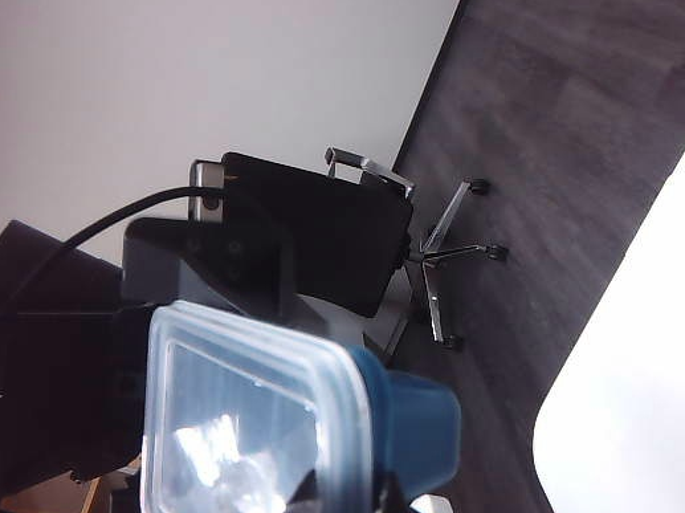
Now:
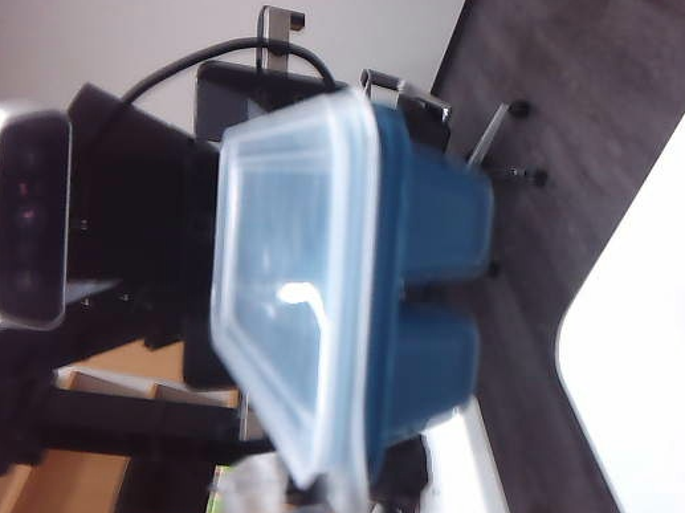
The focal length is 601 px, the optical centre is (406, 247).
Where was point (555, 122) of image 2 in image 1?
[515, 201]
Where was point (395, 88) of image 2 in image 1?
[359, 166]
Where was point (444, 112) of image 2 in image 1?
[407, 189]
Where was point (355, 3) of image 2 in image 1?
[320, 83]
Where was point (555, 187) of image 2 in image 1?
[516, 262]
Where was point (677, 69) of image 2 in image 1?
[629, 154]
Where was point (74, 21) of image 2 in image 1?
[36, 95]
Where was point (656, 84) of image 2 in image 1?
[610, 167]
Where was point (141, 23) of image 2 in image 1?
[105, 98]
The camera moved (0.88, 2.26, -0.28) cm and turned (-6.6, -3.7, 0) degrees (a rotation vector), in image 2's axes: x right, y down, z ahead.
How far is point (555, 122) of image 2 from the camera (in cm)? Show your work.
Match in image 1: (515, 201)
Lens distortion: small
With the camera's turn undone = (515, 201) rotated by (6.6, 3.7, 0) degrees = (558, 129)
Disparity in y = 129 - 122 = 7 px, too small to triangulate
Depth by eye ~ 216.9 cm
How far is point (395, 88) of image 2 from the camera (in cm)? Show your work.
Match in image 1: (359, 166)
Lens distortion: small
With the camera's turn undone = (359, 166) rotated by (6.6, 3.7, 0) degrees = (397, 94)
Disparity in y = 94 - 88 = 6 px, too small to triangulate
Depth by eye ~ 248.5 cm
